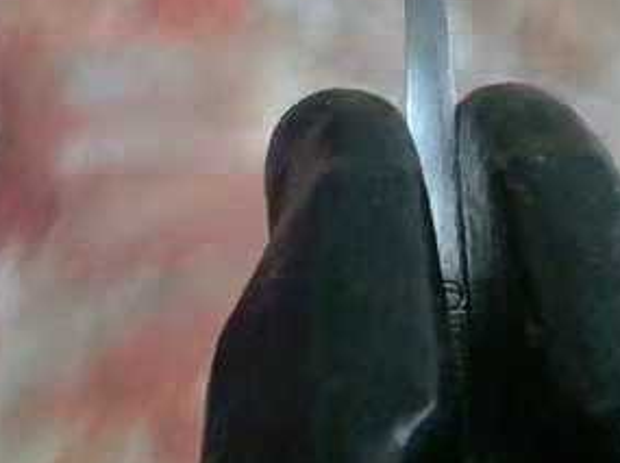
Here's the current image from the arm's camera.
**Estimate depth: point (9, 229). [inches]**
Looks like 7.8 inches.

**how much farther is point (9, 33) compared to point (531, 127)
[inches]**
6.8 inches more distance.

**What depth would a depth sensor at the camera report for point (581, 33) in inches?**
Looks like 13.1 inches.

